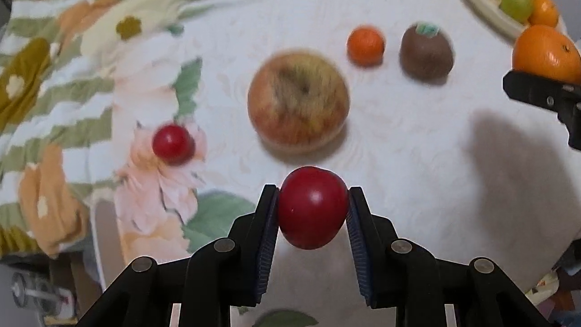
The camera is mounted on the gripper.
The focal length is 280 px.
Q1. Which of the small red fruit located at <174, 145> or the red tomato located at <314, 196> leaves more empty space between itself and the top of the image?
A1. The red tomato

Q2. Suppose the red tomato located at <314, 196> and the small red fruit located at <174, 145> were shifted, keeping their distances from the camera, so it looked straight through both. Which would be at the back, the red tomato located at <314, 196> or the small red fruit located at <174, 145>?
A2. The small red fruit

Q3. Wiping the photo from its left edge toward its right edge, which gets reached sooner, the red tomato located at <314, 196> or the small red fruit located at <174, 145>?
A3. The small red fruit

Q4. Numbering the items starting from the image's right edge, which gets number 1, the small red fruit located at <174, 145> or the red tomato located at <314, 196>?
A4. The red tomato

Q5. Suppose you tipped the photo onto its side so its top edge faced right. Which of the small red fruit located at <174, 145> or the red tomato located at <314, 196> would sit nearer the right edge?
A5. The small red fruit

